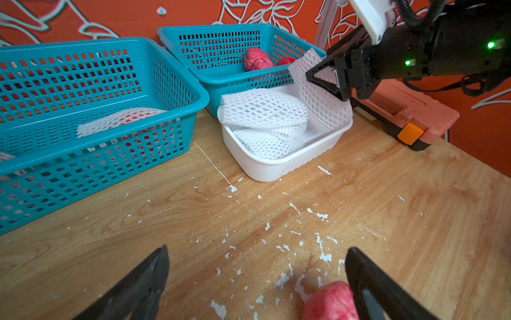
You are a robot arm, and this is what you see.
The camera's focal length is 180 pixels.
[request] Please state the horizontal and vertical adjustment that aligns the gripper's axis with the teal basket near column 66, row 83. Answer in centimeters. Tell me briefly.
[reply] You'd move 33 cm left and 5 cm up.
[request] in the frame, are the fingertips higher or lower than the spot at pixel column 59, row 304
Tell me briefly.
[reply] In the frame, the fingertips appear higher than the spot at pixel column 59, row 304.
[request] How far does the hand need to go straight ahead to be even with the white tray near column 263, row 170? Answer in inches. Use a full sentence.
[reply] Along where the gripper points, the separation between its tips and the white tray near column 263, row 170 is 6 in.
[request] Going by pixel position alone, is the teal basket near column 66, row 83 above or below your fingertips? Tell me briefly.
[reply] In the frame, the teal basket near column 66, row 83 is above the fingertips.
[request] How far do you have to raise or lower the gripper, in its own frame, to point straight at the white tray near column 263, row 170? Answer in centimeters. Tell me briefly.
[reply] You'd move 5 cm down.
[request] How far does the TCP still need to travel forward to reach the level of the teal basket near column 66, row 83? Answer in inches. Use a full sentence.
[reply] Projected onto the approach axis, the distance from the fingertips to the teal basket near column 66, row 83 comes to 11 in.
